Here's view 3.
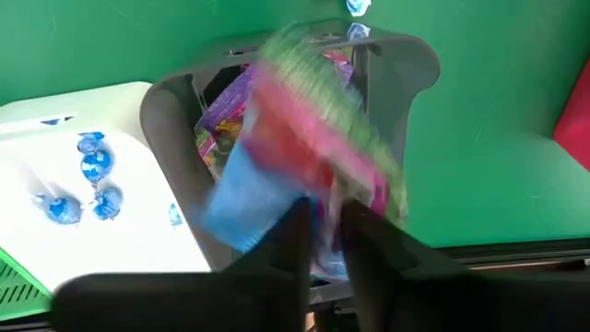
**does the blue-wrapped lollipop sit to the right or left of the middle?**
left

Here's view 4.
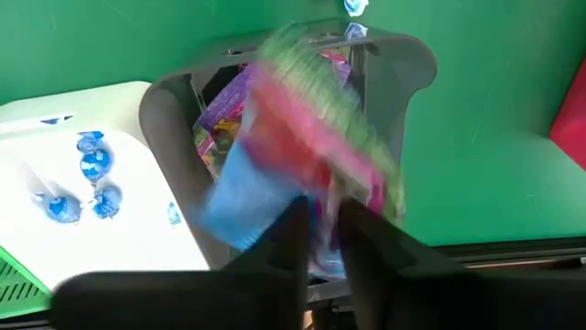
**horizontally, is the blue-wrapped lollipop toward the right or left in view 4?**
left

